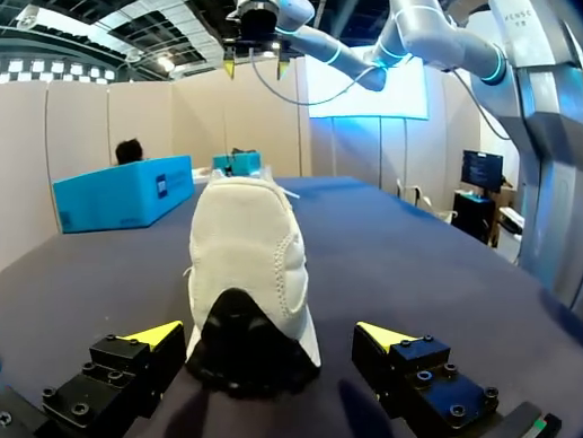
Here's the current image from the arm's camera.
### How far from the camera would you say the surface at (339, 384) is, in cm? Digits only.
12.4

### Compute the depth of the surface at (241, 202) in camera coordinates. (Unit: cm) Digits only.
10.2

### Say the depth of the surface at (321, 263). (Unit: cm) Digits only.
29.1

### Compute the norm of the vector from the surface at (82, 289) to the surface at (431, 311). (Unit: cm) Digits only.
39.5

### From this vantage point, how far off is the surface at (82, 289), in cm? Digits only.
20.3

